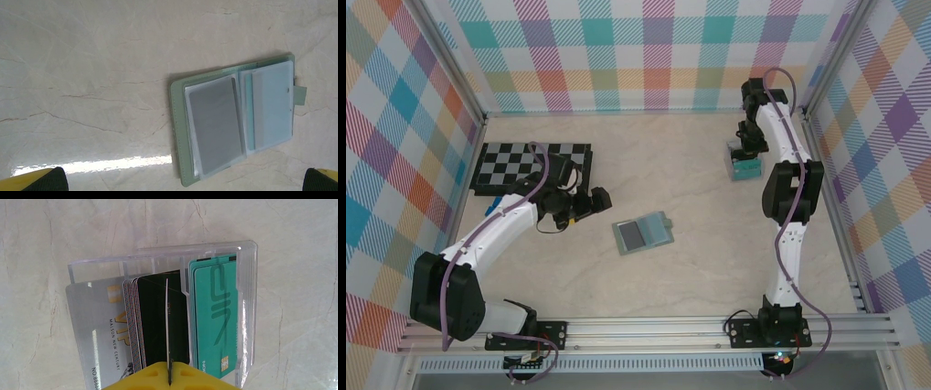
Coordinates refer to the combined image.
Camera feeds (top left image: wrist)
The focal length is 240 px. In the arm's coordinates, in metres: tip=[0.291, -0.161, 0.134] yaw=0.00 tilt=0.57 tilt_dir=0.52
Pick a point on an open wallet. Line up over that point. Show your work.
Open wallet: at (179, 132)
Going straight down, the gripper lands at: (112, 111)
Offset right in the image ≈ 0.056 m
Offset up in the image ≈ -0.025 m
Image right, in the arm's axes = (cos(yaw), sin(yaw)) = (cos(0.00), sin(0.00)) = (1.000, 0.000)
Image up, in the arm's axes = (-sin(yaw), cos(yaw)) = (0.000, 1.000)
Move = offset right * image right + offset up * image up = 0.056 * (1.000, 0.000) + (-0.025) * (0.000, 1.000) = (0.056, -0.025) m
New position = tip + move = (0.291, -0.161) + (0.056, -0.025) = (0.347, -0.186) m
Length of the move = sqrt(0.056^2 + (-0.025)^2) = 0.061 m
Lined up before the move (within 0.02 m)? 0.061 >= 0.02, so no
